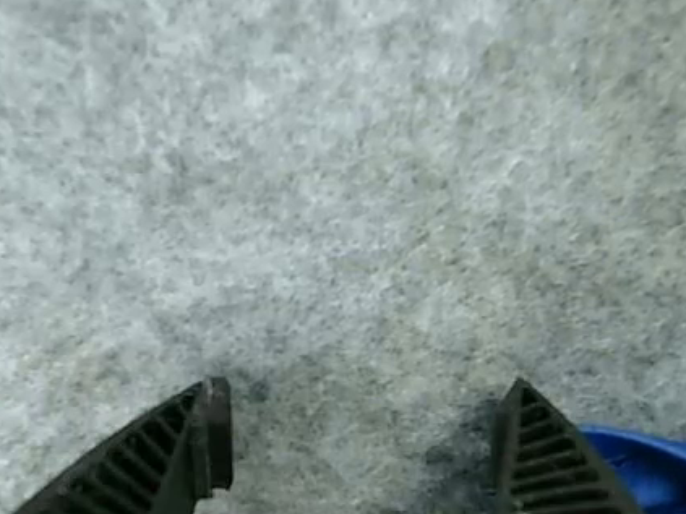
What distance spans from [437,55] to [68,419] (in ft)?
0.261

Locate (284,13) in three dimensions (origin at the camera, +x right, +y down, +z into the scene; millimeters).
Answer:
(-8, -34, 104)

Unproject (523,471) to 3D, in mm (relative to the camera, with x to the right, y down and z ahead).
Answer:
(24, 29, 102)

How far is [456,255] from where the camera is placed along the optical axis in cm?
11.8

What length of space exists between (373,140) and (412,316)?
2.9 centimetres

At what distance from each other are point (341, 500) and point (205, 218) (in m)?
0.055

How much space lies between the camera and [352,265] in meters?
0.115

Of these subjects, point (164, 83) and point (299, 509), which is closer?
point (164, 83)

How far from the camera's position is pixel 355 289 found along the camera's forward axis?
4.60 inches

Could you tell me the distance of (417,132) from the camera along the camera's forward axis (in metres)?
0.111

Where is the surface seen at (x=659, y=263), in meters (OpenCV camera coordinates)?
(0.050, 0.001, 0.126)

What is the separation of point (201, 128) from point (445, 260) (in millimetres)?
43

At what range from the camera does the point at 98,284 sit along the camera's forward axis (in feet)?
0.358

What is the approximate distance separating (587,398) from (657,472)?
1.6 cm

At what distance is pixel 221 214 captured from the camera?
4.31 inches

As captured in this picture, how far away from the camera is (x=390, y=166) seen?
0.368 feet

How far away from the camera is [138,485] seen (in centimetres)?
9.4

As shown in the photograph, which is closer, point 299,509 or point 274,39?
point 274,39

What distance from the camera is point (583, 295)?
12.5 cm

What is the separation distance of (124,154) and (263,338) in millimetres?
36

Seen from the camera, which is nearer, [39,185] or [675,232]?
[39,185]
